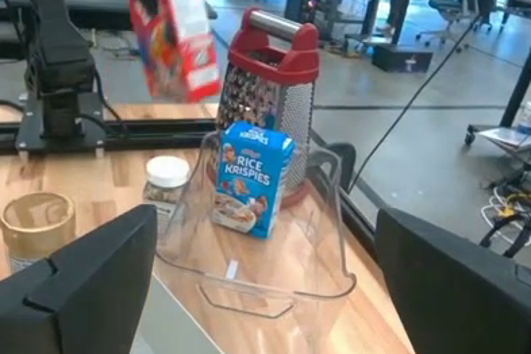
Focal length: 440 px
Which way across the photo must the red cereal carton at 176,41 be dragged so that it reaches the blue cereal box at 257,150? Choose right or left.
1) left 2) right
2) right
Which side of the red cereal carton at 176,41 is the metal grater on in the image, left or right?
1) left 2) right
2) right
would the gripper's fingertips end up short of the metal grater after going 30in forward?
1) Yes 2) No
2) No
